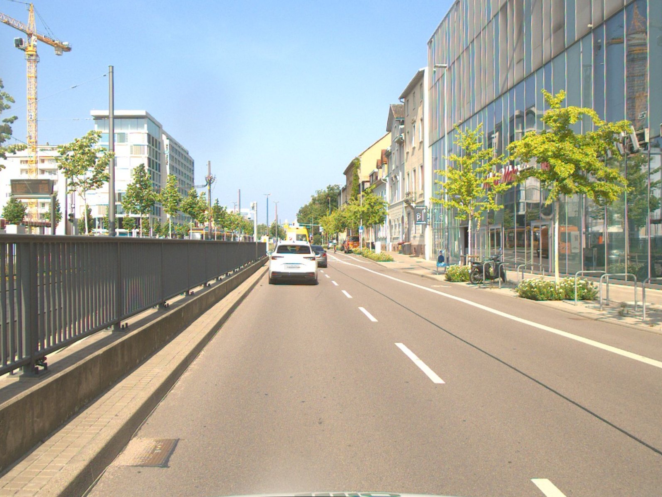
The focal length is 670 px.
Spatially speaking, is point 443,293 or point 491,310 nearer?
point 491,310

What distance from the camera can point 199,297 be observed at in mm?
12203

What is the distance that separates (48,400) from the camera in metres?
4.61

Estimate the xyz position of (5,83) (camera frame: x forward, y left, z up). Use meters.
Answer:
(19.21, 9.50, 4.59)

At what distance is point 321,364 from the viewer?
847cm

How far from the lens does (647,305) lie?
1714cm

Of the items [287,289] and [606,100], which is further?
[606,100]

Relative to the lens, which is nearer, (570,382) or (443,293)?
(570,382)

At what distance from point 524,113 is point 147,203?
2140 centimetres

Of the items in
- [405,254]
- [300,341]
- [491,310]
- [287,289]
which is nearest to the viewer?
[300,341]

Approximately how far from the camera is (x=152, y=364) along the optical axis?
7409 millimetres

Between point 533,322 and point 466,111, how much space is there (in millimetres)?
32677

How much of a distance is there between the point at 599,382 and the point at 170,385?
15.6 ft

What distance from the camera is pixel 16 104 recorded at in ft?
63.0

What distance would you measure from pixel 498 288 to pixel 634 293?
476 centimetres

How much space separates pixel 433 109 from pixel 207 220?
2685 centimetres

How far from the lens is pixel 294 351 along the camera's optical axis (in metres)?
9.42

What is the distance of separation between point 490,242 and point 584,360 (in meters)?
30.9

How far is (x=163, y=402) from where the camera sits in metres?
6.43

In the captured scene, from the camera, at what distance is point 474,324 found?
13.2 m

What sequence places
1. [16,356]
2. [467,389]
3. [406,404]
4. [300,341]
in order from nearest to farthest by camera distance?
[16,356] → [406,404] → [467,389] → [300,341]

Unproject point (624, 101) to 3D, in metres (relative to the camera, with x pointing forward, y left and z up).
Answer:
(23.20, -10.05, 4.81)

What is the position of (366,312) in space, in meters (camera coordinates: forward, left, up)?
(15.06, -0.81, -1.36)
